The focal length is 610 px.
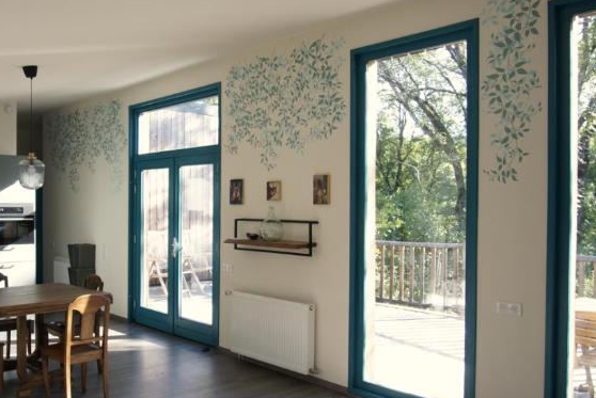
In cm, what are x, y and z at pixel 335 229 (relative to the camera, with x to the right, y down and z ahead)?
(28, 24, 482)

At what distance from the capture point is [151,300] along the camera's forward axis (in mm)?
6897

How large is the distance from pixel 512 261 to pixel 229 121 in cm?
293

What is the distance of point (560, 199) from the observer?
12.2 ft

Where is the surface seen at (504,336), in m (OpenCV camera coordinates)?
(1.21, 0.83, 3.88)

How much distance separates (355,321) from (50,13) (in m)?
3.07

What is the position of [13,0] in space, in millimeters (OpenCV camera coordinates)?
(-1660, -1167, 3361)

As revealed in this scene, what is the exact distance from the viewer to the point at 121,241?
7200 mm

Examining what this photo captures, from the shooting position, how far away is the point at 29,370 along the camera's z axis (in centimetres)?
485

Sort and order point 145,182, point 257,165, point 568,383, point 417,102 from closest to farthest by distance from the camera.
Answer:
point 568,383 < point 417,102 < point 257,165 < point 145,182

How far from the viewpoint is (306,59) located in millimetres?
5063

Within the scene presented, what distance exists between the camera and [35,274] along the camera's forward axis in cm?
696

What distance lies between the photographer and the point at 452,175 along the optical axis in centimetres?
426

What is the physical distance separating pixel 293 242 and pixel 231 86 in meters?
1.70

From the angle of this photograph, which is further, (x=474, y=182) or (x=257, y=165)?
(x=257, y=165)

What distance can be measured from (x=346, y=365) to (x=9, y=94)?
497 cm

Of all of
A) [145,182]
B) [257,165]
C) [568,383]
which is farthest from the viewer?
[145,182]

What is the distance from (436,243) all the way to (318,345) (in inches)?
50.8

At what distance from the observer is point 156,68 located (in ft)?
19.9

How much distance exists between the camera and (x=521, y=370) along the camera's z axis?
12.5 feet

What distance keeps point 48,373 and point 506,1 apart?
13.0ft

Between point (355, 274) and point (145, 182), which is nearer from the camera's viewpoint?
point (355, 274)

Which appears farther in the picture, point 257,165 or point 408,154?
point 257,165
